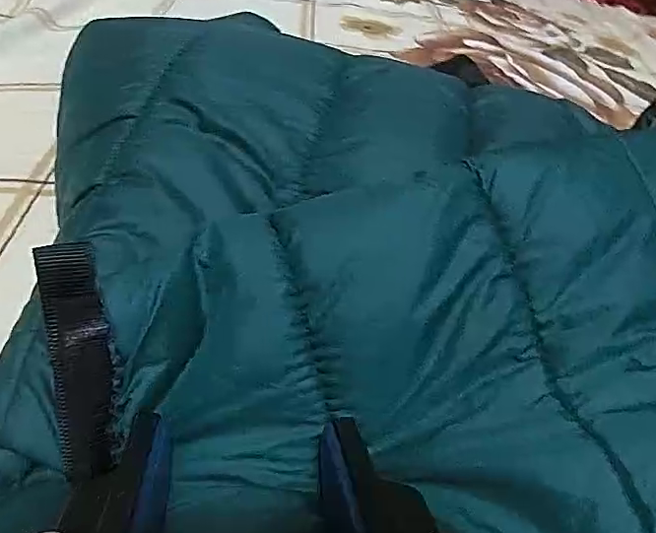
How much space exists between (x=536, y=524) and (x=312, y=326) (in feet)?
0.199

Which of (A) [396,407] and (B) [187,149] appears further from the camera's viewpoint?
(B) [187,149]

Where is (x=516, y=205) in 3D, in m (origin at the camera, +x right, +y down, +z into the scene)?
(0.046, -0.015, 0.143)

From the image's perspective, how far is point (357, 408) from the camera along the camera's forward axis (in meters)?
0.119

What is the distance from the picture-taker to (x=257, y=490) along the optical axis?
110 millimetres

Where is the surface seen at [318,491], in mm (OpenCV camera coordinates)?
(-1, 42, 108)

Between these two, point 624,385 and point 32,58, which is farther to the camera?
point 32,58

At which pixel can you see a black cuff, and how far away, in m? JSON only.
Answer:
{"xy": [75, 339], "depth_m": 0.108}

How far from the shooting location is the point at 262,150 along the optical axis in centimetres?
15.4

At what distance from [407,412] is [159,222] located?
68 mm

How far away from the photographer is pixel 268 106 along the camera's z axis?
0.167m

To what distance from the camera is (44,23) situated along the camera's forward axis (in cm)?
36.1

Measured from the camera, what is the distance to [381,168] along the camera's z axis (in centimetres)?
15.3

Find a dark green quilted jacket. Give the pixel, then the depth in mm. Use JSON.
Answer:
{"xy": [592, 290], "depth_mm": 138}

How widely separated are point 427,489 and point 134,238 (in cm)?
8.0

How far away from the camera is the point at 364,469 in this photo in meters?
0.096

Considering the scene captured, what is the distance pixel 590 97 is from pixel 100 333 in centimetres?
39.8

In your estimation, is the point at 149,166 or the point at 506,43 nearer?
the point at 149,166

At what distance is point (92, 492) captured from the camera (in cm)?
8.5
